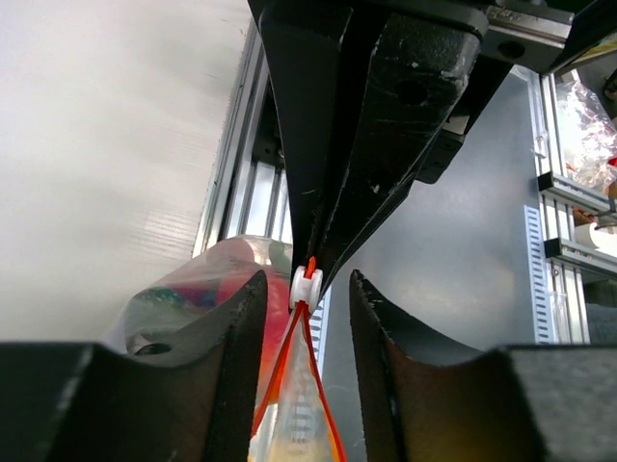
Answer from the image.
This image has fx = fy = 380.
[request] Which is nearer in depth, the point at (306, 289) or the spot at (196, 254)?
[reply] The point at (306, 289).
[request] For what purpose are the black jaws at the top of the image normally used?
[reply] They are normally used to grip and hold objects.
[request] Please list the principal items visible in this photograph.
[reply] Black gripper jaws, a clear plastic bag, red cord, a white fastener, metal rails
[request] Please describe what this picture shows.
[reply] Black robotic jaws hold a small white piece with red cord at the top of a transparent bag with colourful contents, while another pair of dark fingers is positioned on either side, above a grey surface with metal rails.
